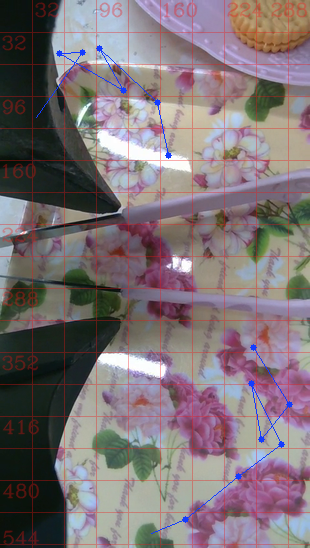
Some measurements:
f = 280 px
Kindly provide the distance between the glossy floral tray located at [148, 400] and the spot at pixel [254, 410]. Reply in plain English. A straight line from the glossy floral tray located at [148, 400] to the spot at pixel [254, 410] would be 0.05 m long.
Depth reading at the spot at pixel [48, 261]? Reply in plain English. The estimated depth of the spot at pixel [48, 261] from the camera is 0.16 m.
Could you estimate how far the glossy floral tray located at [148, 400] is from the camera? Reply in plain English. The glossy floral tray located at [148, 400] sits 0.15 m from the camera.
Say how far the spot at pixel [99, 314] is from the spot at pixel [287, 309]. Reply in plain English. The straight-line distance between the spot at pixel [99, 314] and the spot at pixel [287, 309] is 0.10 m.
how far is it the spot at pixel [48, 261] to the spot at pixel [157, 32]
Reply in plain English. The direct distance between the spot at pixel [48, 261] and the spot at pixel [157, 32] works out to 0.16 m.
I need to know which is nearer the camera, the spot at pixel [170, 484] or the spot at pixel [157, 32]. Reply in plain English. Between the spot at pixel [157, 32] and the spot at pixel [170, 484], the nearer to the camera turns out to be the spot at pixel [170, 484].
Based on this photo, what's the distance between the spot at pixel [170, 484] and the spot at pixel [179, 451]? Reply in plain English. Going straight from the spot at pixel [170, 484] to the spot at pixel [179, 451] covers 0.02 m.
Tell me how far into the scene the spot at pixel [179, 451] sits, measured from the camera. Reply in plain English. The spot at pixel [179, 451] sits 0.14 m from the camera.
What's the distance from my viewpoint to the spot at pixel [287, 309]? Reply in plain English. From the lens, the spot at pixel [287, 309] is about 0.14 m away.
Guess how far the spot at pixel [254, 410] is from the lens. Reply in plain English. The camera sees the spot at pixel [254, 410] at a depth of 0.14 m.
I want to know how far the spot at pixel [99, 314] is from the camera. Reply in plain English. From the lens, the spot at pixel [99, 314] is about 0.16 m away.
